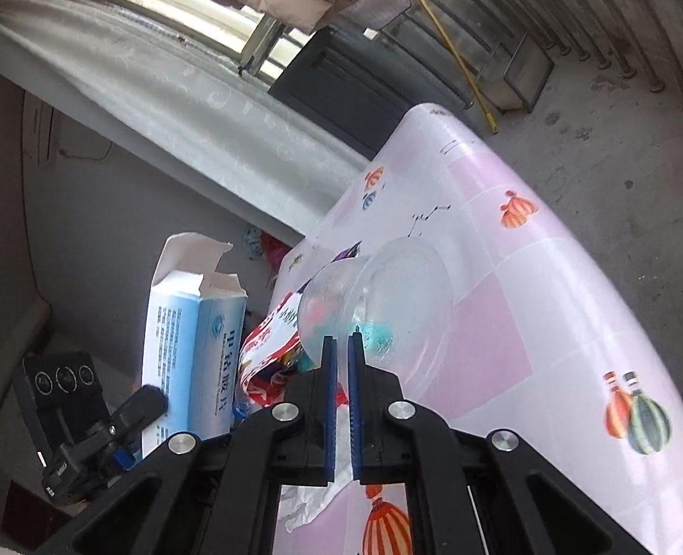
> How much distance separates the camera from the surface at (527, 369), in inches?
7.1 in
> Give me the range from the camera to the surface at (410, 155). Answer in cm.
52.5 cm
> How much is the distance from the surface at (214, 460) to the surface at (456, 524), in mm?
55 mm
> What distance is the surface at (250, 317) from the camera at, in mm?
2622 mm
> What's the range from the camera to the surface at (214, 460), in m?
0.067 m
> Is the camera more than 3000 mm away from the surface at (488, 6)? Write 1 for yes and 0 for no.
0
